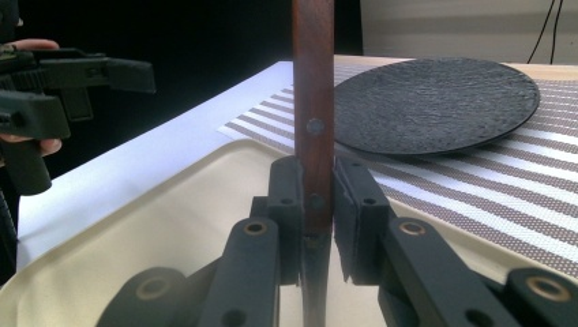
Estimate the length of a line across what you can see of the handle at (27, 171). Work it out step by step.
True size ≈ 4.6 cm
Edges: (18, 143), (35, 193)
Size in pixels = √((35 − 18)² + (193 − 143)²) = 53 px
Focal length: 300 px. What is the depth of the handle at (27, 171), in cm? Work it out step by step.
Depth = focal length × true size / size in pixels = 300 × 4.6 / 53 = 26.0 cm
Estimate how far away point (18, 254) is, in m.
0.301
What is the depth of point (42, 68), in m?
0.215
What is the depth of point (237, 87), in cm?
55.2
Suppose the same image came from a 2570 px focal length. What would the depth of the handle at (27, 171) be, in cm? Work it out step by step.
Depth = focal length × true size / size in pixels = 2570 × 4.6 / 53 = 223.1 cm
